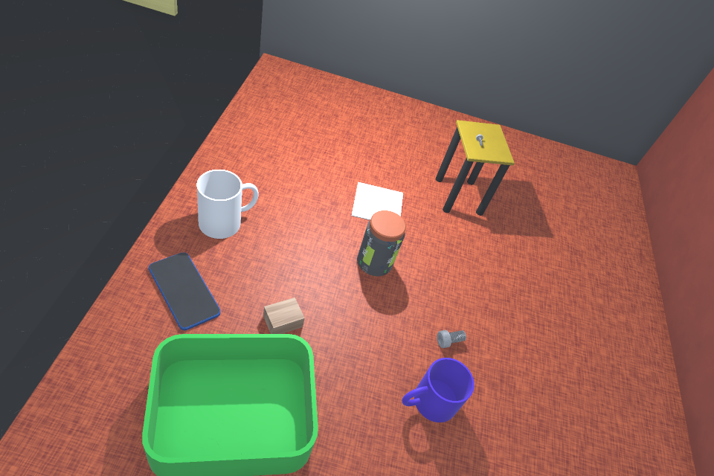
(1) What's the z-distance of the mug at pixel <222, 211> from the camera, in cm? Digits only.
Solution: 98.9
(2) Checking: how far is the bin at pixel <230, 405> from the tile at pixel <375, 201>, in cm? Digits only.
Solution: 54.4
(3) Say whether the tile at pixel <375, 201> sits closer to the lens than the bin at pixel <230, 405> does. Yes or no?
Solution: no
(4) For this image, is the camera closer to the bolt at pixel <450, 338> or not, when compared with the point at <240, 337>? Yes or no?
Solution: no
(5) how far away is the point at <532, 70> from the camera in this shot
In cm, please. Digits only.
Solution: 134.4
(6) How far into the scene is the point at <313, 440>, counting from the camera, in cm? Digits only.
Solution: 75.9
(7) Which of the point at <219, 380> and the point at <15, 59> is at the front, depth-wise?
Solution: point at <219, 380>
